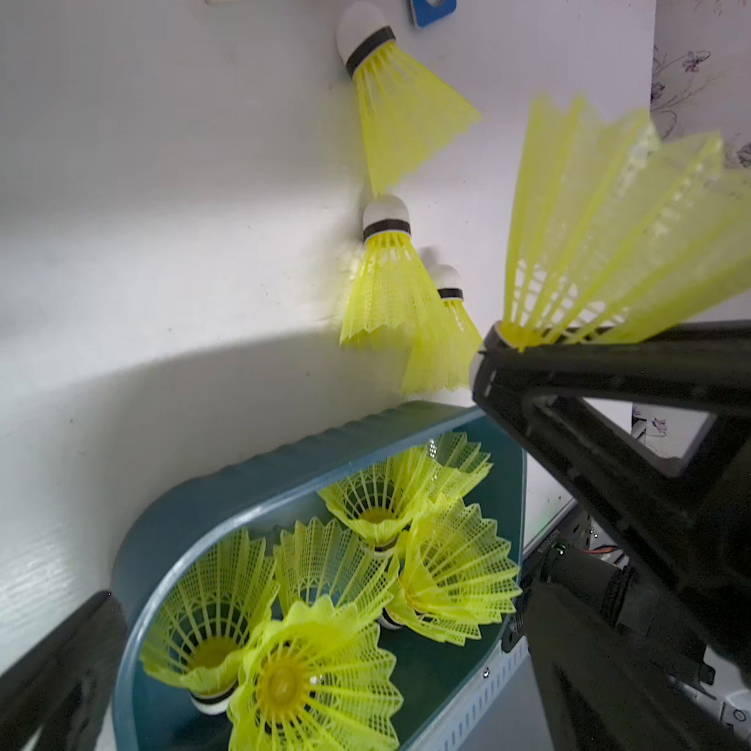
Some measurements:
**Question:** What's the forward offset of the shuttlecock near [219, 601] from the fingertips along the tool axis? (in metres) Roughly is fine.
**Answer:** 0.07 m

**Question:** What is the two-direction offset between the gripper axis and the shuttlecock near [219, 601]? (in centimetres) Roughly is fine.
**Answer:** 5 cm left, then 10 cm down

